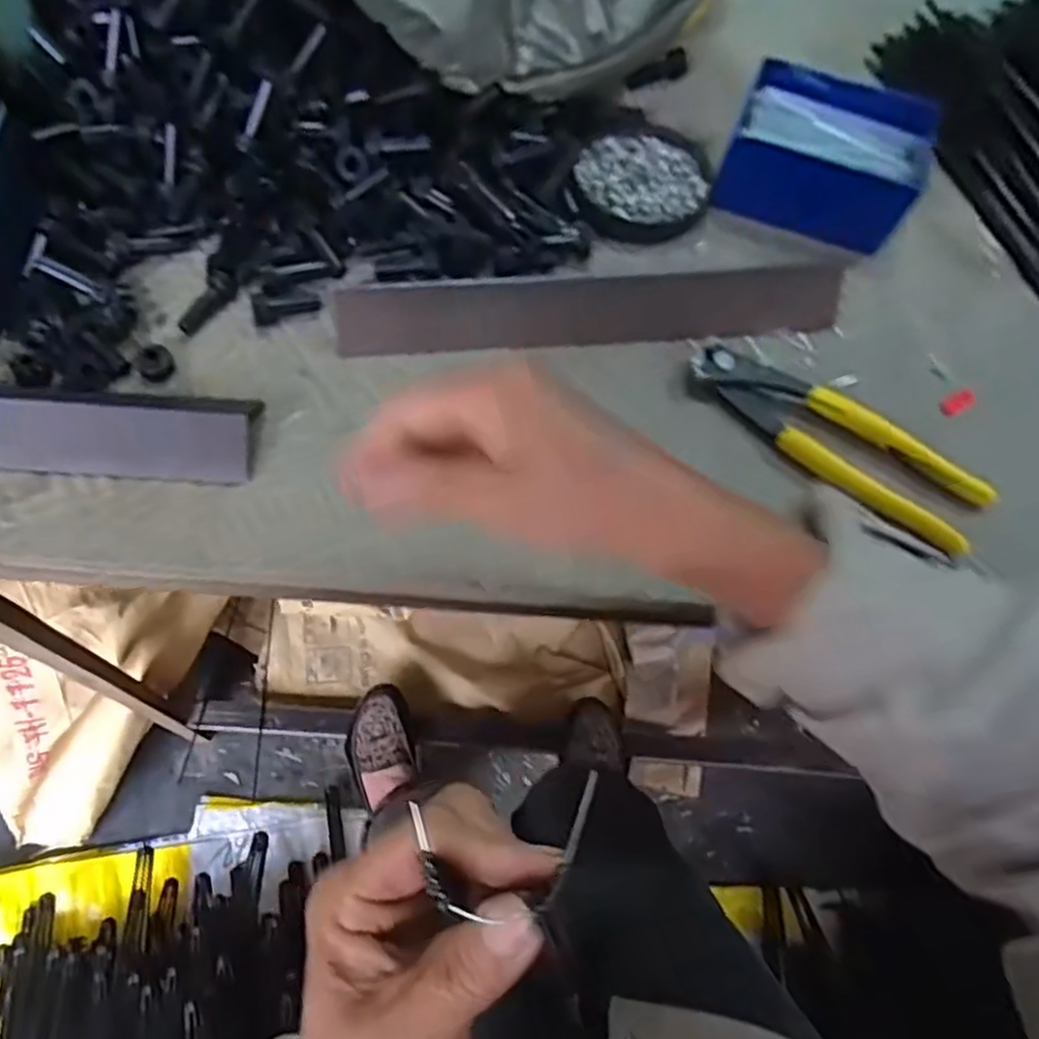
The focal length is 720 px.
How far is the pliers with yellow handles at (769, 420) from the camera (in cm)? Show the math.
Endpoints: (687, 372), (970, 546)
Actual span: about 17.4 cm
Span in pixels = sqrt((970 - 687)^2 + (546 - 372)^2) = 332 px
Distance from the camera = focal length * actual span / span in pixels = 720 * 17.4 / 332 = 37.7 cm
